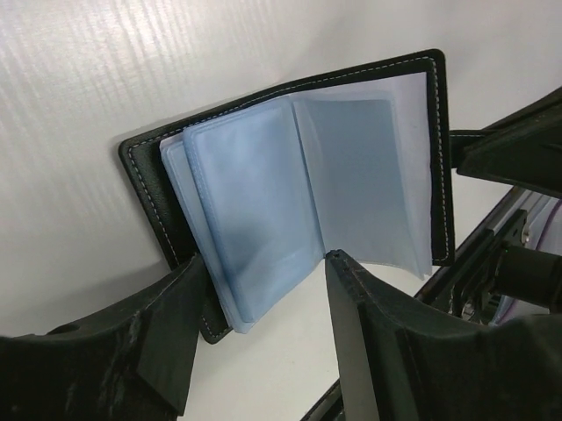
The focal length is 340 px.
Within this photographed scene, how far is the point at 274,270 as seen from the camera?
165 mm

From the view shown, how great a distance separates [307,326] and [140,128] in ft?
0.501

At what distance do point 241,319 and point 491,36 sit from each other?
0.339 meters

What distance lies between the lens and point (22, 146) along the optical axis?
10.9cm

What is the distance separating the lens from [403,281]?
0.954ft

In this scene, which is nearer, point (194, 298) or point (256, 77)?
point (194, 298)

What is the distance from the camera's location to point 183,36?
135 mm

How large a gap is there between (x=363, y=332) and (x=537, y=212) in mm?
571

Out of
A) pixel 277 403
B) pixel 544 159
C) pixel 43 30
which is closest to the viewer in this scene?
pixel 43 30

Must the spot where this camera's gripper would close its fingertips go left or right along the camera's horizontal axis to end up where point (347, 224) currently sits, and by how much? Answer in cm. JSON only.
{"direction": "right", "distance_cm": 3.9}

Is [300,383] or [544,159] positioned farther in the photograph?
[300,383]

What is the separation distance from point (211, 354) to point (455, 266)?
0.292 meters

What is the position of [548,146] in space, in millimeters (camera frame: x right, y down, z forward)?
(122, -32, 157)

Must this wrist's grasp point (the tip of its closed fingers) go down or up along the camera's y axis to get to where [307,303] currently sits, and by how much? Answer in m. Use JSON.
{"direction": "down", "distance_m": 0.036}

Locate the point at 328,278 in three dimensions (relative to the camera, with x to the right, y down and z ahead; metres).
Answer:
(0.019, 0.026, 0.141)

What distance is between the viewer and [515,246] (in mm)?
459

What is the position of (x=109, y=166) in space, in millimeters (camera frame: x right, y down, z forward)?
(-65, -18, 127)

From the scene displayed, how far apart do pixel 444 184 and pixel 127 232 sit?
0.450 feet

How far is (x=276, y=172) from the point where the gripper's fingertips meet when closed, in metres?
0.039

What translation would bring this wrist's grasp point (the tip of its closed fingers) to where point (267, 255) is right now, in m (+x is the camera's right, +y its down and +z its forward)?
(-0.001, 0.000, 0.012)

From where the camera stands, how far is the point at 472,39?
293 mm

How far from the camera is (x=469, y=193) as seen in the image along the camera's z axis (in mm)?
348

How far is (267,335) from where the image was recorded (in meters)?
0.196

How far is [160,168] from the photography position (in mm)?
132

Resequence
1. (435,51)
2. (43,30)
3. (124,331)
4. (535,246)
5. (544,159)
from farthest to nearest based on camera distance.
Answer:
(535,246) → (544,159) → (435,51) → (43,30) → (124,331)

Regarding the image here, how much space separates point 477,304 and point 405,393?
0.407 meters

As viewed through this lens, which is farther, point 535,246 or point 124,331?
point 535,246
